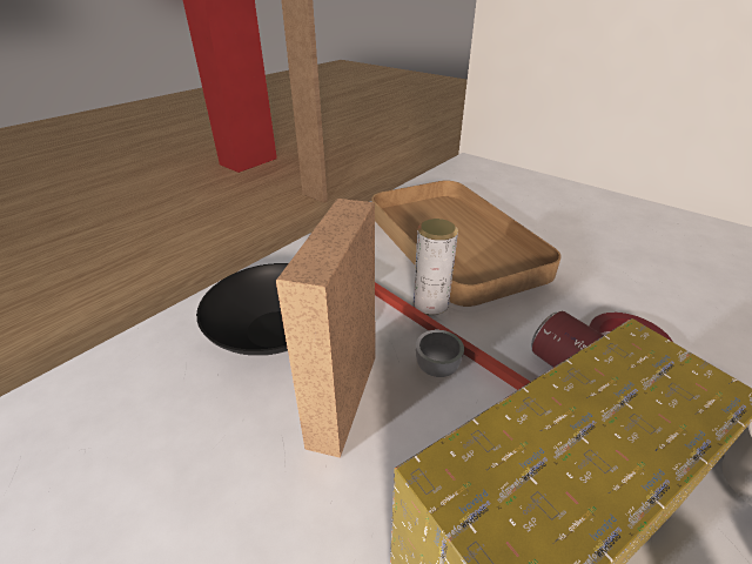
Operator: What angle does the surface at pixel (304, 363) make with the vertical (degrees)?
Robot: about 0 degrees
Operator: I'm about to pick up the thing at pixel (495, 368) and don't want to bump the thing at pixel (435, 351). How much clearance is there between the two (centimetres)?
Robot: about 0.5 cm
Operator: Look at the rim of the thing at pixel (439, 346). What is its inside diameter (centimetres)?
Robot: about 5.1 cm
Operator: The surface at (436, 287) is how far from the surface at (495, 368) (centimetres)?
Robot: about 13.3 cm
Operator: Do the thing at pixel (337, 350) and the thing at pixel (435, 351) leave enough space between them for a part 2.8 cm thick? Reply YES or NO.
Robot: YES
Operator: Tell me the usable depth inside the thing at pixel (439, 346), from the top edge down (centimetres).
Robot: about 2.1 cm
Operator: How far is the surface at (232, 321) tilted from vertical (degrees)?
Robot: about 55 degrees
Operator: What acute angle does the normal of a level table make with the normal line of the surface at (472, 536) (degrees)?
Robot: about 0 degrees
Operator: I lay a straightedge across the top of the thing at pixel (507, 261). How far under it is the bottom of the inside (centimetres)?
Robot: about 3.5 cm
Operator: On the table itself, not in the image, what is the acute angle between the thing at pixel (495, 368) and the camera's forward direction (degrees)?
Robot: about 43 degrees
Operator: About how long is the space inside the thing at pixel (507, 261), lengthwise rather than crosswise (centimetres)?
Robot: about 34.0 cm
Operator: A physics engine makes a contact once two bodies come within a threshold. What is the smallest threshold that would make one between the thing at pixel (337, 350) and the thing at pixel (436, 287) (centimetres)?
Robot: about 11.1 cm
